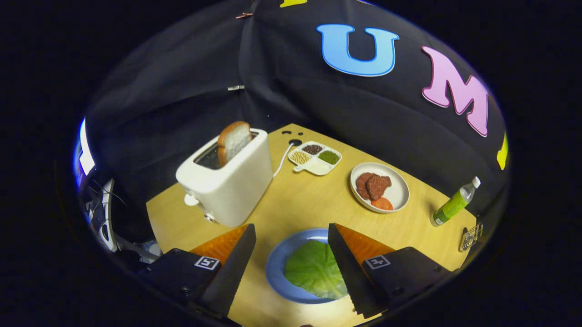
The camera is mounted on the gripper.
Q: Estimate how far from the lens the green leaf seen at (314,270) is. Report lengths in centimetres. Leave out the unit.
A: 20.7
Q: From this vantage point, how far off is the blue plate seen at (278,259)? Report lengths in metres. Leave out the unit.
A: 0.230
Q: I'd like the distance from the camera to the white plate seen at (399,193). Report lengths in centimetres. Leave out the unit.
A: 37.4
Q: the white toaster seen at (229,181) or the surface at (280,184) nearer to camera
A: white toaster seen at (229,181)
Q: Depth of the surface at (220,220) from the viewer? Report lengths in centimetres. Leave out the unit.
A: 25.3
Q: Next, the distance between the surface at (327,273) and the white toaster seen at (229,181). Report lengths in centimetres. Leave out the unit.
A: 25.3
